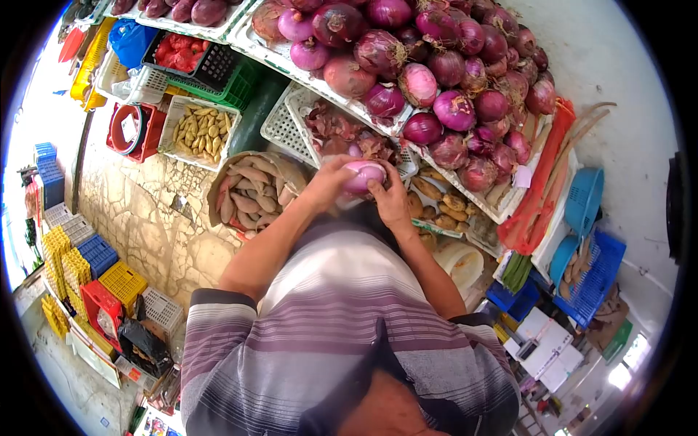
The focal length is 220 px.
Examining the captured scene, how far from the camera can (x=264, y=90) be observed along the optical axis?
0.958 m

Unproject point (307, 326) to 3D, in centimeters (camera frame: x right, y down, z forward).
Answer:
(-3.8, 12.2, 21.0)

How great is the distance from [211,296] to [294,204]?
23.6 cm

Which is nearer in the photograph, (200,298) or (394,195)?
(200,298)

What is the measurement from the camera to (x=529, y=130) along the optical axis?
513mm

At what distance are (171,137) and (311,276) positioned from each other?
1.338 m

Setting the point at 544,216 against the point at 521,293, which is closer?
the point at 544,216

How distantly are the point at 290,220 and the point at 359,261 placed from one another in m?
0.169

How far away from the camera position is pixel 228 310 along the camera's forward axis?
0.873ft

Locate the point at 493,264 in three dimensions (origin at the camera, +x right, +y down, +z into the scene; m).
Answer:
(1.390, 0.505, 1.696)

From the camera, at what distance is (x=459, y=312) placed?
383mm

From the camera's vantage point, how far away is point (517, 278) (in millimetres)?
1237

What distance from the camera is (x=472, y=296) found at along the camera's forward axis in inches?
70.48

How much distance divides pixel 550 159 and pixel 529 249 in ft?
1.217

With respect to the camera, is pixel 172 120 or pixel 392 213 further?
pixel 172 120

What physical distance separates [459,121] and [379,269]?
12.66 inches

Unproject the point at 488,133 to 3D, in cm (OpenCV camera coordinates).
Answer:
(33.1, -17.7, 41.3)

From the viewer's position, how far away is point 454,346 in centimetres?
19.5

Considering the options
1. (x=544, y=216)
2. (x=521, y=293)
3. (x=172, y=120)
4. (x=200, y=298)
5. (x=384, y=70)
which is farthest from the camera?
(x=521, y=293)

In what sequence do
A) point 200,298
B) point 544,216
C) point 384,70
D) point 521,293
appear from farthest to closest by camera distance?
1. point 521,293
2. point 544,216
3. point 384,70
4. point 200,298

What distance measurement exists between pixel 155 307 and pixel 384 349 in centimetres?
201.6

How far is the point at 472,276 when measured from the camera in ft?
4.485

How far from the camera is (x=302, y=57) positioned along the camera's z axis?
0.353m
